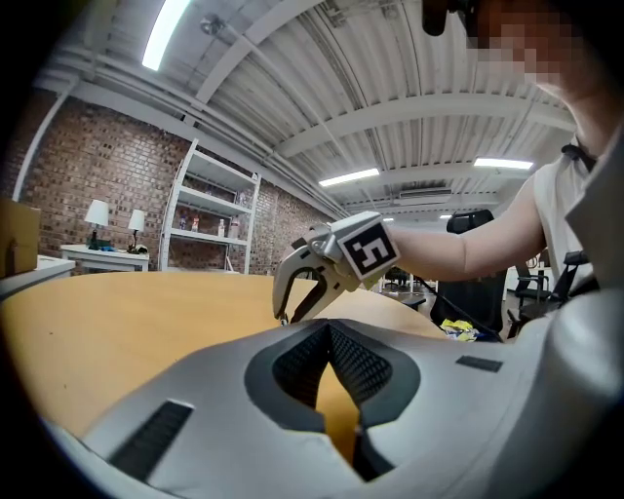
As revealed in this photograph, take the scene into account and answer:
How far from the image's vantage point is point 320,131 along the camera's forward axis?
1875mm

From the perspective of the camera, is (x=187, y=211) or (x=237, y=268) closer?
(x=187, y=211)

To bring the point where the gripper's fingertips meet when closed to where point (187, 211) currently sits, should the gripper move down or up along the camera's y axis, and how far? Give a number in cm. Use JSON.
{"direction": "up", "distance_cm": 46.8}

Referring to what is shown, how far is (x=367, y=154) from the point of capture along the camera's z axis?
252.8 centimetres

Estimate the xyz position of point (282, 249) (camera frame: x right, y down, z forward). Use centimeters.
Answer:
(-80.9, 11.4, 293.5)

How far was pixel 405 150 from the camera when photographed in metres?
2.254

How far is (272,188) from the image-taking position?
2.713 metres

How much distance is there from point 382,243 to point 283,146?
277.5cm

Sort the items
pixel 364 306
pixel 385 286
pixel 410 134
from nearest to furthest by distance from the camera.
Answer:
1. pixel 364 306
2. pixel 410 134
3. pixel 385 286

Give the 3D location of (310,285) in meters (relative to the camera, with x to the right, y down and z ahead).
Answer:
(-0.052, 0.187, 0.661)

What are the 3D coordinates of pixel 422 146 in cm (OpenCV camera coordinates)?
(179.6, -175.2, 203.7)

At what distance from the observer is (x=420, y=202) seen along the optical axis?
3.552 m

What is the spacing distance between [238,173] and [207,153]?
0.808 meters

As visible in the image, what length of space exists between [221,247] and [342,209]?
334.2cm

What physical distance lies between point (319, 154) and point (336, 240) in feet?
9.887

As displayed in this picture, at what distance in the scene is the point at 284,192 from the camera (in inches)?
117.30

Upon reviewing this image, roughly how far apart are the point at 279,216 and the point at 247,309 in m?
2.772

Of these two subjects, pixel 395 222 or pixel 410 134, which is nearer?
pixel 410 134

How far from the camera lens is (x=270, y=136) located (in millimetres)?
2136

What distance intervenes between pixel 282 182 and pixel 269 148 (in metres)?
0.941

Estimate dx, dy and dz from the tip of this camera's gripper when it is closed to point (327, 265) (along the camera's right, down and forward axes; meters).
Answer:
(-0.001, -0.024, 0.090)

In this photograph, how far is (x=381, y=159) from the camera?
2.605m

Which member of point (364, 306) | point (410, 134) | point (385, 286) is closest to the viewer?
point (364, 306)

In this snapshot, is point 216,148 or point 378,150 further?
point 378,150

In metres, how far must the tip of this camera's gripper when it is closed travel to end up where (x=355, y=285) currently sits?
0.108

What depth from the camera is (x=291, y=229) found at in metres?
3.156

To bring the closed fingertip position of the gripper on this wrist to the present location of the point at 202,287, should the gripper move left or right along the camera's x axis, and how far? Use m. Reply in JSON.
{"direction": "left", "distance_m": 0.377}
